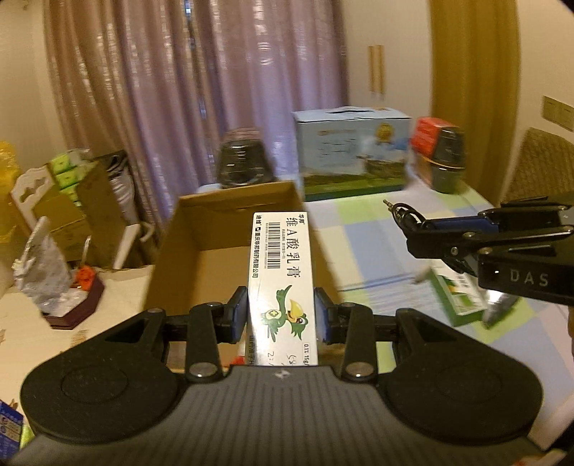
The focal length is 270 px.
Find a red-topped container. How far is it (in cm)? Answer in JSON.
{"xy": [441, 154], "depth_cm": 56.9}
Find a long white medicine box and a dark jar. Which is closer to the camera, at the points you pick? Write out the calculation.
Long white medicine box: pixel (282, 264), depth ≈ 14.4 cm
Dark jar: pixel (244, 162), depth ≈ 52.5 cm
Comparison: 14.4 < 52.5
Answer: long white medicine box
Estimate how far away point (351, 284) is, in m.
0.42
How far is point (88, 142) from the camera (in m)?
1.35
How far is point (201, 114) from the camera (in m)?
1.33
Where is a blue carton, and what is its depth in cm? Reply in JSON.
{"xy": [351, 151], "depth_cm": 57.7}
